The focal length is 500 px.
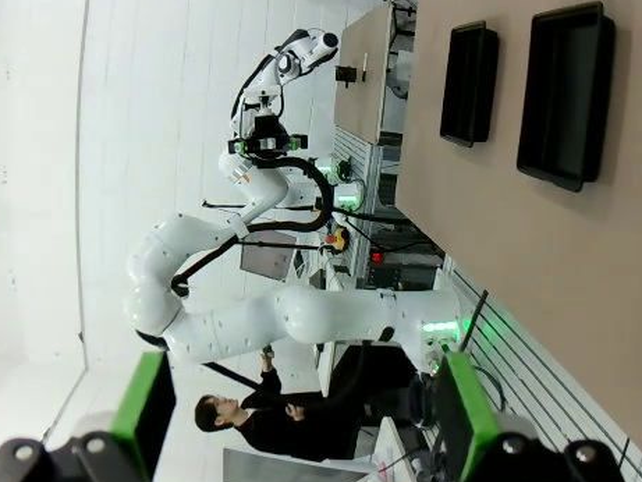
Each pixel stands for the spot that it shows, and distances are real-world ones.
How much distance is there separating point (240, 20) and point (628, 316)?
3.280m

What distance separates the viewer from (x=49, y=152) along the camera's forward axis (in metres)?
3.149

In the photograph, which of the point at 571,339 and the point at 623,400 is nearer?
the point at 623,400

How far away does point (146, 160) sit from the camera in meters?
3.306

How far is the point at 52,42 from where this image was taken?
2931mm

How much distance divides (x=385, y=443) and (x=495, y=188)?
950 mm

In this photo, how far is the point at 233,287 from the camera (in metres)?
3.730

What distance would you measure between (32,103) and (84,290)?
57.13 inches

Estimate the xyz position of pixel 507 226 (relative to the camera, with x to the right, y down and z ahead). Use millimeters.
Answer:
(251, -18, 639)

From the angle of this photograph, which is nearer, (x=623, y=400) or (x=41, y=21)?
(x=623, y=400)

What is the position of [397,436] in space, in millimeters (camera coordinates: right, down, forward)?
(214, 540, 1298)

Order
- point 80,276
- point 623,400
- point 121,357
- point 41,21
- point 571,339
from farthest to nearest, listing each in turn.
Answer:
point 121,357 → point 80,276 → point 41,21 → point 571,339 → point 623,400

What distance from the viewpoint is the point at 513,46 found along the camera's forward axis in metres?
0.623

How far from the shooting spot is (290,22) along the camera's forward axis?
3227 mm

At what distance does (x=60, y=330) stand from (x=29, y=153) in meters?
1.404

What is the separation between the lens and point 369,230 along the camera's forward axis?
7.109ft

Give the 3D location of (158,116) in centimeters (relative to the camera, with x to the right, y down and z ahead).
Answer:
(-111.8, -85.5, 323.1)

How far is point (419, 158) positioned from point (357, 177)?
4.040 ft

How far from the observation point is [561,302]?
0.502 meters

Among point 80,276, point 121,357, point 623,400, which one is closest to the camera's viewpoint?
point 623,400

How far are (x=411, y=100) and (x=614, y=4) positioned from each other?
0.675 meters

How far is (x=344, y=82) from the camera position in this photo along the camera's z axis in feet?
8.501

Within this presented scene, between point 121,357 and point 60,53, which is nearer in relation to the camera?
point 60,53
